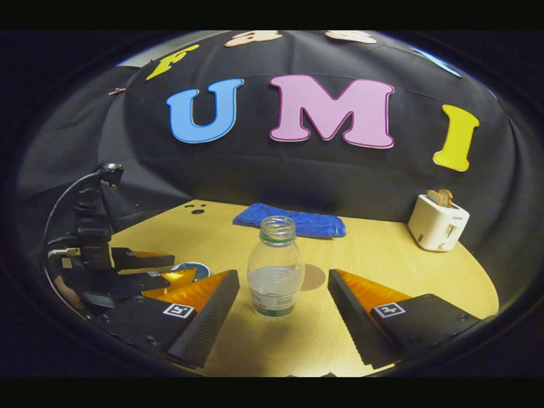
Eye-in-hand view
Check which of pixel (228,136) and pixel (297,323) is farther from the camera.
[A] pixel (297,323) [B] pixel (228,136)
[B]
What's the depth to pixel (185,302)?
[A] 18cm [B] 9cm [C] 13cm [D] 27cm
[B]
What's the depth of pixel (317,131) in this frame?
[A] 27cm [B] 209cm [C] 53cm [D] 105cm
[C]
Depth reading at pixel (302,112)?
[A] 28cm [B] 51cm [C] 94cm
[B]
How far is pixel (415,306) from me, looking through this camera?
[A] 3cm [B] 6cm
[B]
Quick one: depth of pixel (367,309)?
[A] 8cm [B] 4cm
[A]
